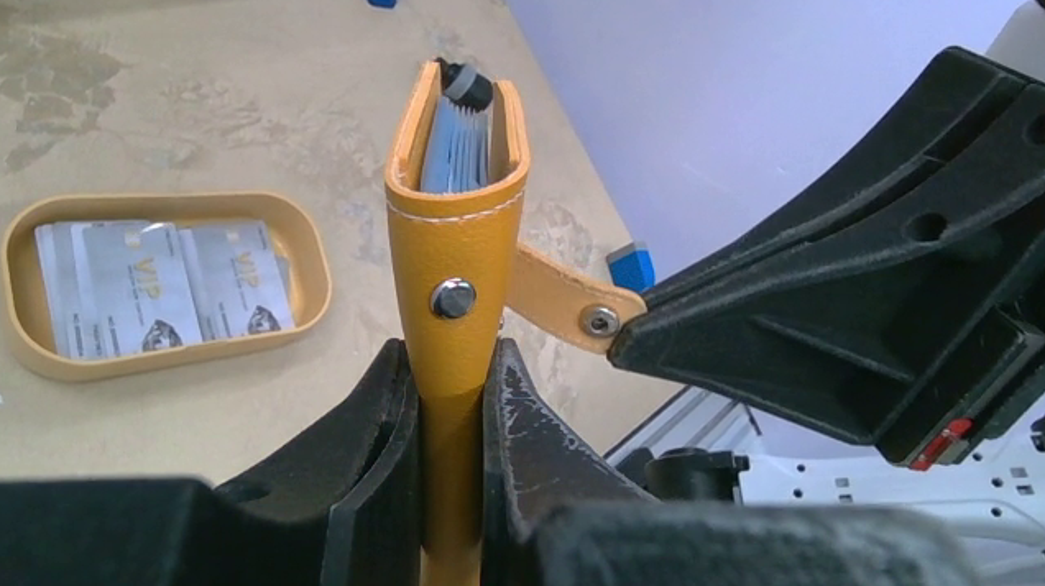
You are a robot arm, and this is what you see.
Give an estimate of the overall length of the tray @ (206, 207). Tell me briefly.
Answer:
19.0 centimeters, roughly.
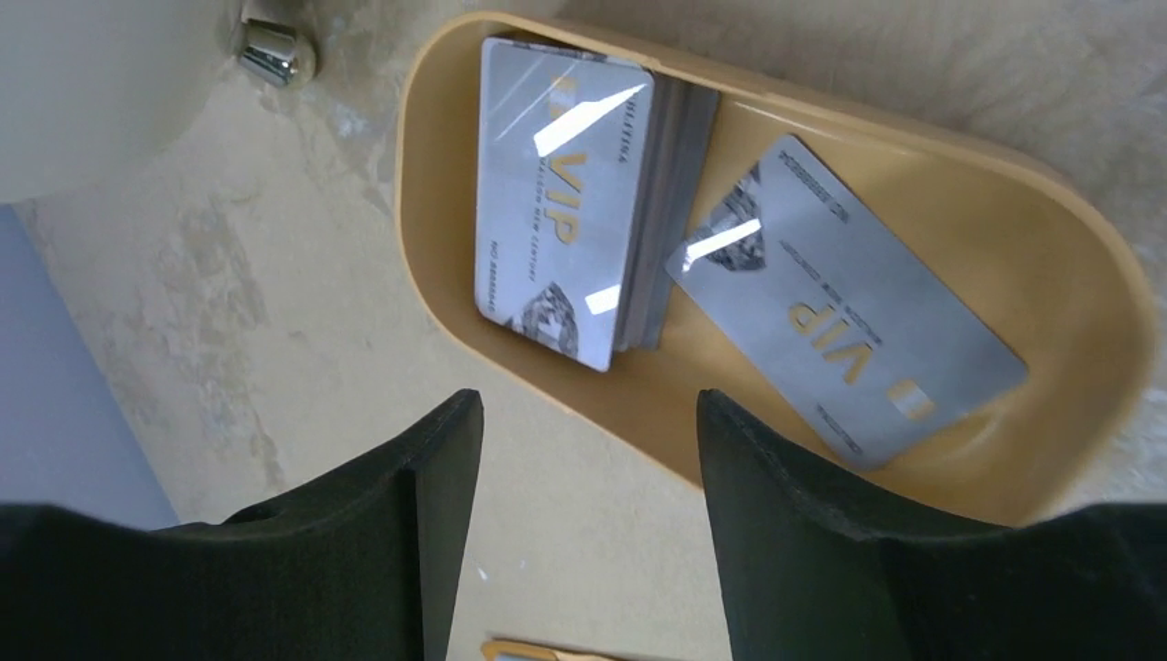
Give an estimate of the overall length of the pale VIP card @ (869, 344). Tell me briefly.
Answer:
8.7 centimeters, roughly.
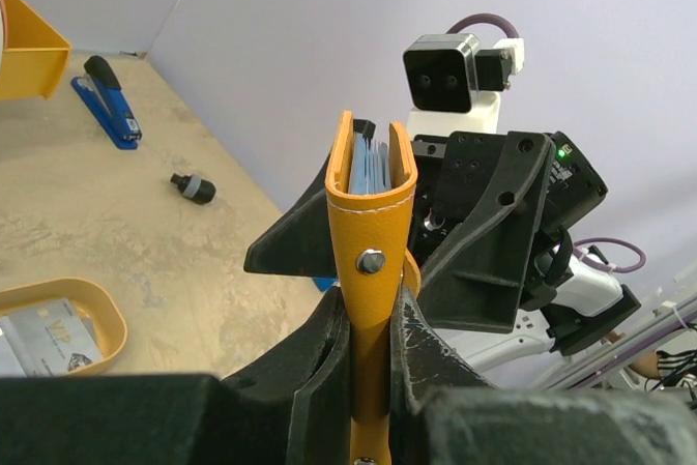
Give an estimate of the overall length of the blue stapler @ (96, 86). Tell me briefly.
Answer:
14.7 centimeters, roughly.
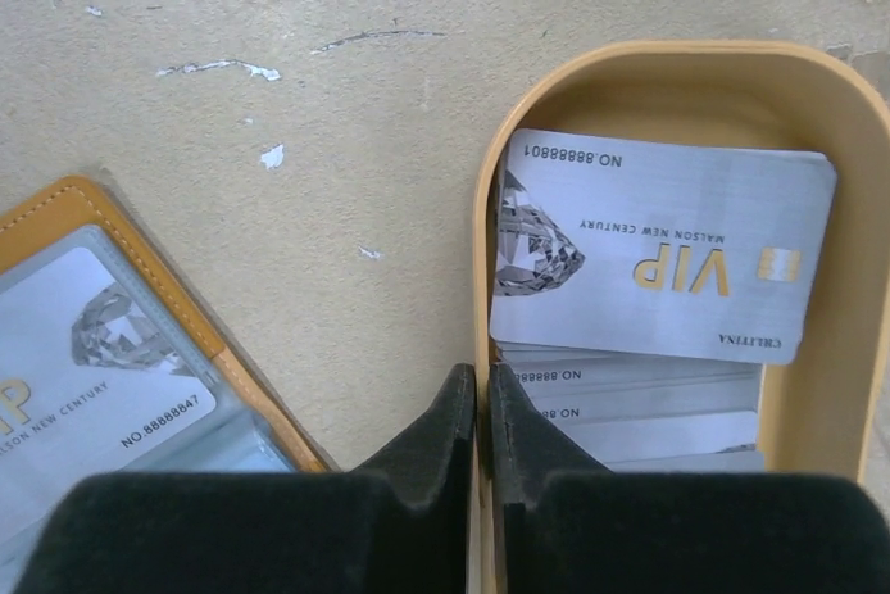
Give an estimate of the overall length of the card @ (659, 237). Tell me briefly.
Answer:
8.5 centimeters, roughly.
